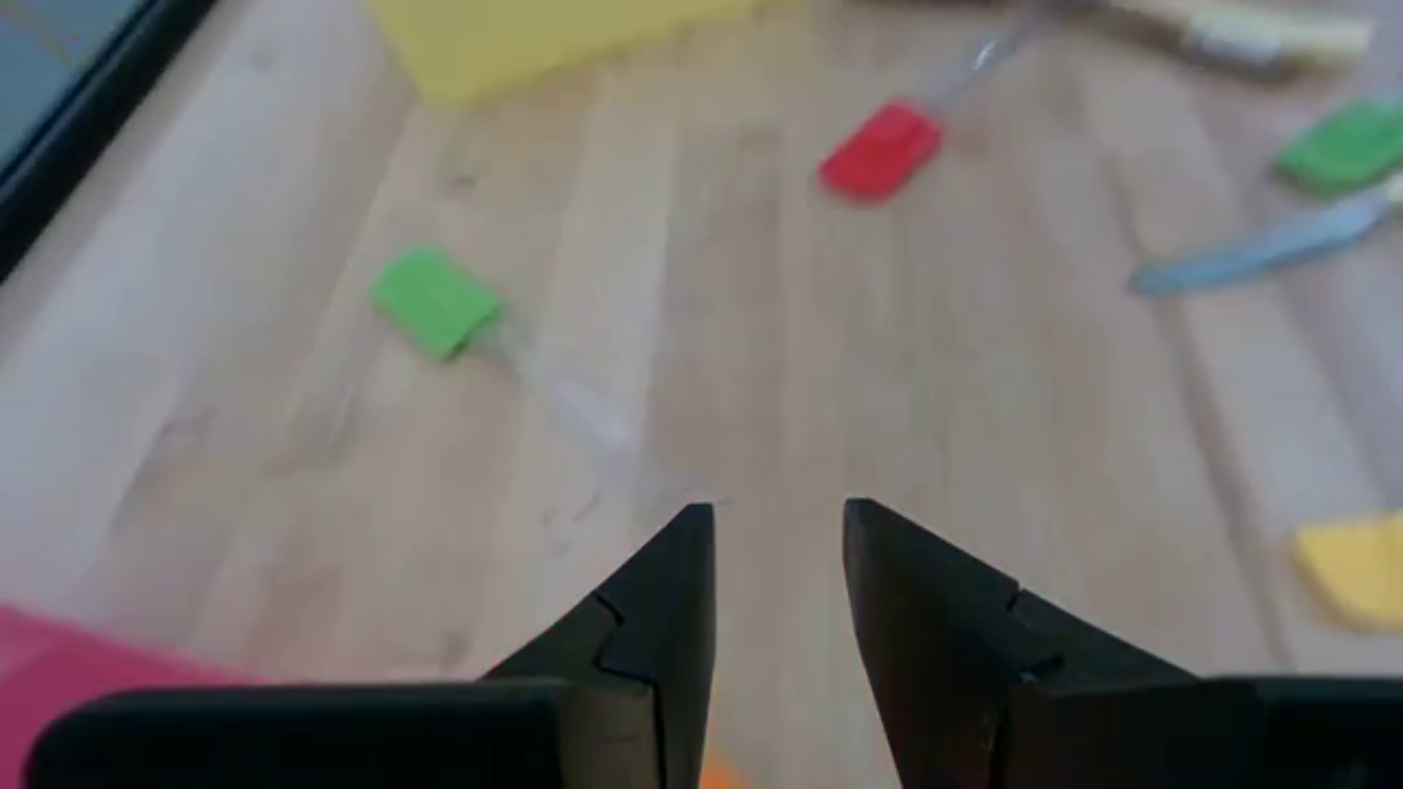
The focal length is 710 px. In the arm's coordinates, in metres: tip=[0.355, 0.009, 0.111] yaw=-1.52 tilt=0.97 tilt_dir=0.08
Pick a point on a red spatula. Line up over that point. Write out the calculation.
Red spatula: pixel (882, 154)
Going straight down, the gripper lands at: (765, 703)
Gap right in the picture ≈ 0.061 m
Gap up in the picture ≈ 0.224 m
Picture right, in the arm's axes = (cos(yaw), sin(yaw)) = (cos(-1.52), sin(-1.52)) = (0.051, -0.999)
Picture up, in the arm's axes = (-sin(yaw), cos(yaw)) = (0.999, 0.051)
Move = gap right × picture right + gap up × picture up = 0.061 × (0.051, -0.999) + 0.224 × (0.999, 0.051) = (0.227, -0.050) m
New position = tip + move = (0.355, 0.009) + (0.227, -0.050) = (0.582, -0.041) m
Length of the move = √(0.227² + (-0.050)²) = 0.232 m
Lined up already (within 0.02 m)? 0.232 ≥ 0.02, so no
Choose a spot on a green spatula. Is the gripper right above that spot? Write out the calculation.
Green spatula: pixel (439, 301)
Going straight down, the gripper lands at: (765, 703)
Gap right in the picture ≈ -0.125 m
Gap up in the picture ≈ 0.151 m
Picture right, in the arm's axes = (cos(yaw), sin(yaw)) = (cos(-1.52), sin(-1.52)) = (0.051, -0.999)
Picture up, in the arm's axes = (-sin(yaw), cos(yaw)) = (0.999, 0.051)
Move = gap right × picture right + gap up × picture up = -0.125 × (0.051, -0.999) + 0.151 × (0.999, 0.051) = (0.144, 0.133) m
New position = tip + move = (0.355, 0.009) + (0.144, 0.133) = (0.499, 0.142) m
Length of the move = √(0.144² + 0.133²) = 0.196 m
Lined up (within 0.02 m)? 0.196 ≥ 0.02, so no
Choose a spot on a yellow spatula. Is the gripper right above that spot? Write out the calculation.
Yellow spatula: pixel (1349, 566)
Going straight down, the gripper lands at: (765, 703)
Gap right in the picture ≈ 0.172 m
Gap up in the picture ≈ 0.032 m
Picture right, in the arm's axes = (cos(yaw), sin(yaw)) = (cos(-1.52), sin(-1.52)) = (0.051, -0.999)
Picture up, in the arm's axes = (-sin(yaw), cos(yaw)) = (0.999, 0.051)
Move = gap right × picture right + gap up × picture up = 0.172 × (0.051, -0.999) + 0.032 × (0.999, 0.051) = (0.041, -0.170) m
New position = tip + move = (0.355, 0.009) + (0.041, -0.170) = (0.396, -0.161) m
Length of the move = √(0.041² + (-0.170)²) = 0.175 m
Lined up (within 0.02 m)? 0.175 ≥ 0.02, so no
